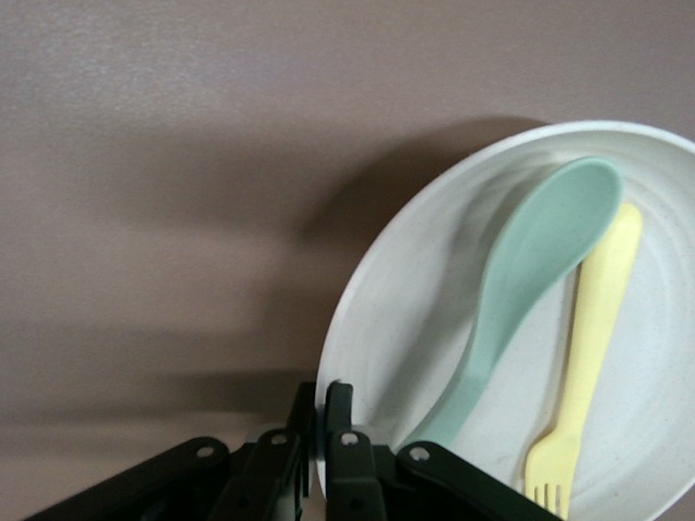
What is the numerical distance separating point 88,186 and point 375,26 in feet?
0.337

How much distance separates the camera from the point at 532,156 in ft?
0.502

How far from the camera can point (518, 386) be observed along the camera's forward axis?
7.53 inches

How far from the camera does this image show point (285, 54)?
0.130 metres

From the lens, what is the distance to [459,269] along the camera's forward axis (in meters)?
0.166

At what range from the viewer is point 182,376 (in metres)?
0.154

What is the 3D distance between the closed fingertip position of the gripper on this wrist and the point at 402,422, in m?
0.034

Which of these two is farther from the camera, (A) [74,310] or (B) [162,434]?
(B) [162,434]

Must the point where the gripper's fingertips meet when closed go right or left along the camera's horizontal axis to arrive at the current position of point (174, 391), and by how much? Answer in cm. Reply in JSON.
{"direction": "left", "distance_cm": 5.5}

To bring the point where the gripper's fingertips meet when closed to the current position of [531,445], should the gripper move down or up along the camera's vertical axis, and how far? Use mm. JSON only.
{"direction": "down", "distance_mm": 25}

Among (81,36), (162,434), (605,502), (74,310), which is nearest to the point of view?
(81,36)

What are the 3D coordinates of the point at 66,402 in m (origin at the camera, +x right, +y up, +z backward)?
(-0.100, -0.048, -0.147)

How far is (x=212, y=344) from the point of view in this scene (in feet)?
0.502

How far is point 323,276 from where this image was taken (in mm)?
156

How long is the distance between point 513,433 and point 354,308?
0.359 ft

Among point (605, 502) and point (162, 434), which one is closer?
point (162, 434)

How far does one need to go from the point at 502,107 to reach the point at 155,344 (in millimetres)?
150

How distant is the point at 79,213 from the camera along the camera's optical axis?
0.428 ft

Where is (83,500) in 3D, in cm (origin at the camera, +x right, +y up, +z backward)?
(-5.9, -5.2, -9.1)

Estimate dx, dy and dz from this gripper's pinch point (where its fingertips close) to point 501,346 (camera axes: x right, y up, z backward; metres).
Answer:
(0.070, 0.030, -0.004)

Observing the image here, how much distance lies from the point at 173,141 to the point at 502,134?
0.114 metres

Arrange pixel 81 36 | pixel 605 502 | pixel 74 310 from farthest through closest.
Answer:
1. pixel 605 502
2. pixel 74 310
3. pixel 81 36

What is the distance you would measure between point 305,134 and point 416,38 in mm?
48

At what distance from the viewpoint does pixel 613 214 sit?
0.157 m

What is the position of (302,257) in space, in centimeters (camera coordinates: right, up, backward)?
(-1.7, 0.3, -15.2)

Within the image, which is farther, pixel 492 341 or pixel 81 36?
pixel 492 341

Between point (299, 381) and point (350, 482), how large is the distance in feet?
0.254
